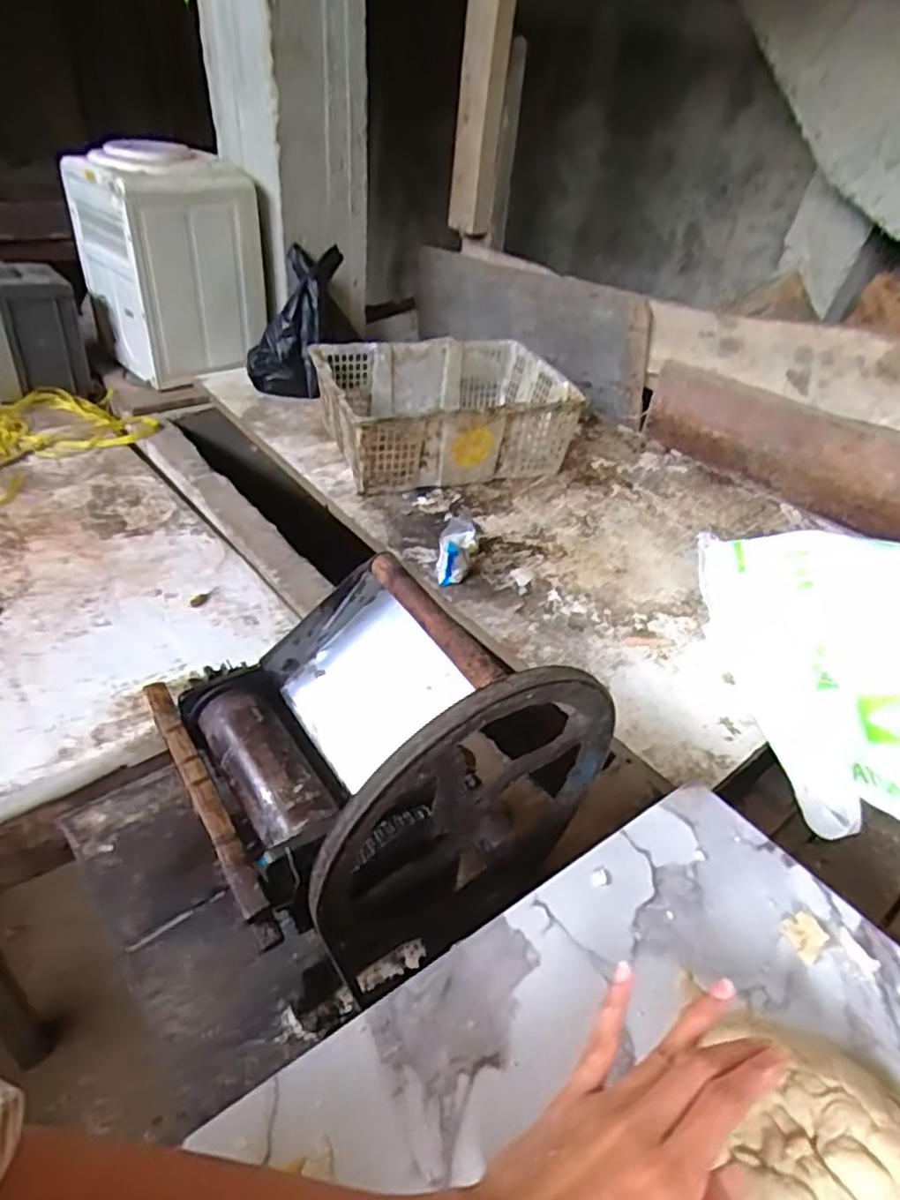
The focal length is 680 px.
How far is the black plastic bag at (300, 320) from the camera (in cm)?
151.8
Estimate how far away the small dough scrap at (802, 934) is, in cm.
43.7
